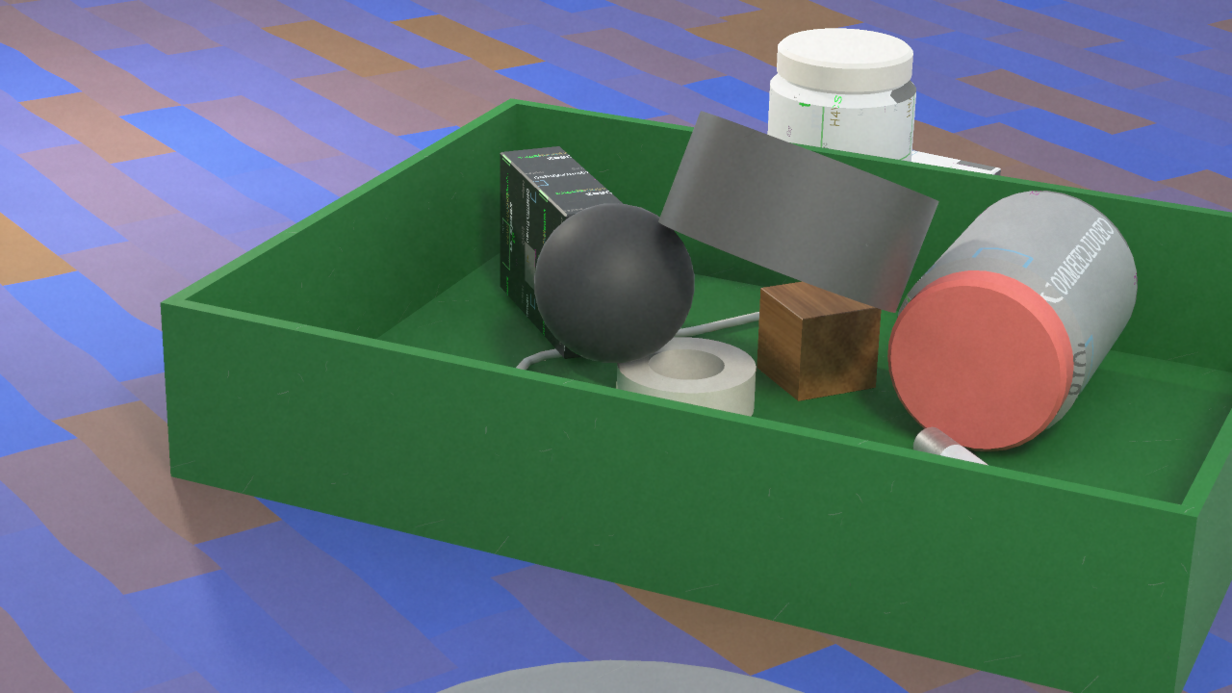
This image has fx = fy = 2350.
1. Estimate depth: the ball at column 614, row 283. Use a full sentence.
The estimated depth of the ball at column 614, row 283 from the camera is 95cm.
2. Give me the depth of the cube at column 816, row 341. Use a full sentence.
The camera is separated from the cube at column 816, row 341 by 100cm.
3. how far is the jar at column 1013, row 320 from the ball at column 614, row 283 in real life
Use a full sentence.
The estimated distance from the jar at column 1013, row 320 to the ball at column 614, row 283 is 16cm.
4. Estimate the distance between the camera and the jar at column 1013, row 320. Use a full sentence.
Looking through the camera, the jar at column 1013, row 320 is about 93cm away.
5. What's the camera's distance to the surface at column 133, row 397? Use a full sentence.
The distance between the camera and the surface at column 133, row 397 comes out to 101cm.
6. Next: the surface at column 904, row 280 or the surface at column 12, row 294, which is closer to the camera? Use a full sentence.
Between the surface at column 904, row 280 and the surface at column 12, row 294, the one closer to the camera is the surface at column 904, row 280.
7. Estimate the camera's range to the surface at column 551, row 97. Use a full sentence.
The surface at column 551, row 97 has a depth from the camera of 142cm.
